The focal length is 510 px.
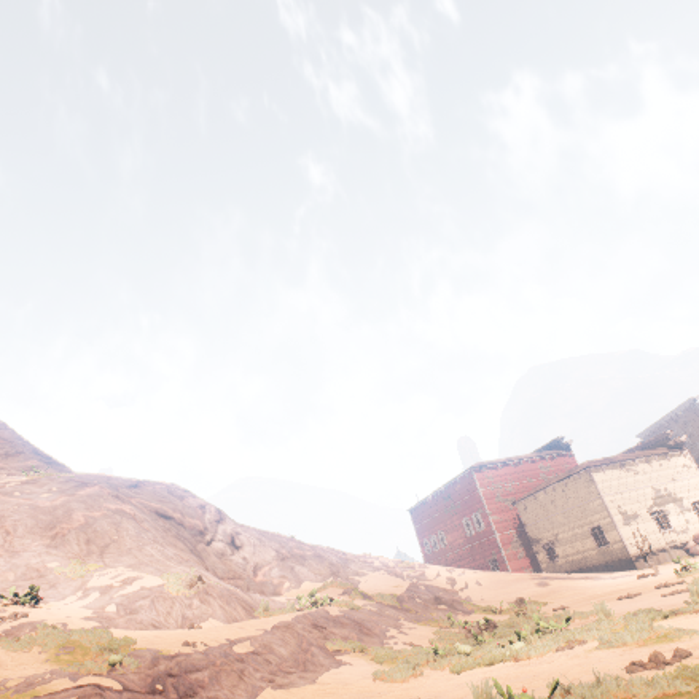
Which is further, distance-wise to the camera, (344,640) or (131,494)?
(131,494)

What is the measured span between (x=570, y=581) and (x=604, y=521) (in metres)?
11.5

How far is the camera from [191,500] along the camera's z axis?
1081 inches

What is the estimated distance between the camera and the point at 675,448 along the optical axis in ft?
142

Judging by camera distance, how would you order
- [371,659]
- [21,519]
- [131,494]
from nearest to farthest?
[371,659] → [21,519] → [131,494]

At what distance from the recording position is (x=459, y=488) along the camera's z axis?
52.0 metres

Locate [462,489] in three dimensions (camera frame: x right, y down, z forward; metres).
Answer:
(10.92, 13.78, 51.49)

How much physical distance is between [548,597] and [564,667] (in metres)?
20.0

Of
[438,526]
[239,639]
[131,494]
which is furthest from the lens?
[438,526]

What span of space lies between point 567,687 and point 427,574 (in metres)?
27.8

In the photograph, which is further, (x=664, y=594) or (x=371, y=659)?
(x=664, y=594)

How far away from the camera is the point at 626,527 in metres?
37.7

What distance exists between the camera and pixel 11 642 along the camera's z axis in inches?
376

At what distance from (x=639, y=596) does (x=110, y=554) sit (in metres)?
16.7

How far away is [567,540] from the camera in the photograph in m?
42.0

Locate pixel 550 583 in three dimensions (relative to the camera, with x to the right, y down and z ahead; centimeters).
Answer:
(1085, 1279, 2911)

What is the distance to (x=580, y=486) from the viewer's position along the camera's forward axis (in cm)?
4019

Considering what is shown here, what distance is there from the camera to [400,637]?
1498cm

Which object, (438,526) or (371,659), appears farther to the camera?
(438,526)

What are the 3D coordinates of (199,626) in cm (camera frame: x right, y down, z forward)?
(-368, 674, 1245)

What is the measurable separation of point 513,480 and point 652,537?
1382cm

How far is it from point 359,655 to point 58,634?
6.76 m

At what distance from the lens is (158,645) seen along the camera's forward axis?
10.4 meters
